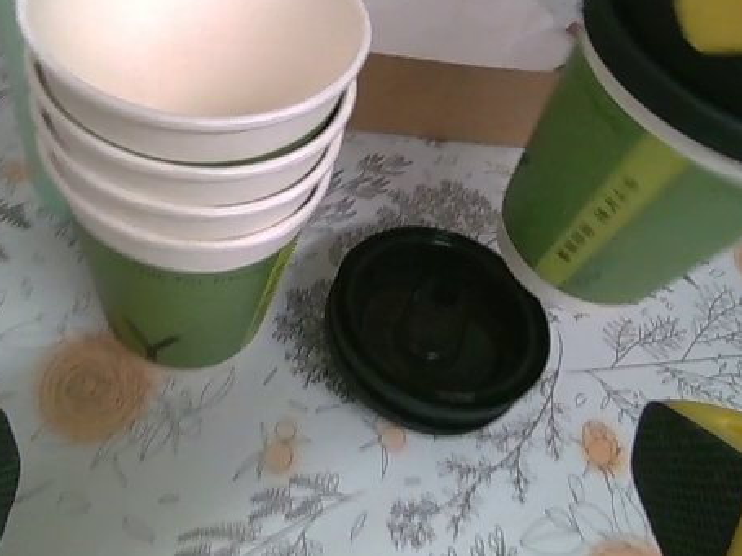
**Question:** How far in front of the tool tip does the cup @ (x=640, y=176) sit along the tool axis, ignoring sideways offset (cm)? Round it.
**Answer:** 9cm

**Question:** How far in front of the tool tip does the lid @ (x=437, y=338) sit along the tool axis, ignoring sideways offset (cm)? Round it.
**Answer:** 15cm

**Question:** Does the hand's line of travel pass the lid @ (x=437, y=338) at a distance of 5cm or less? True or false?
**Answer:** False

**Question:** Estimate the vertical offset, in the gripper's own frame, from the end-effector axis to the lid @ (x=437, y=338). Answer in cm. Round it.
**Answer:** Down 10cm

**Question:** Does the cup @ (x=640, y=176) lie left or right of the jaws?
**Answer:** Right

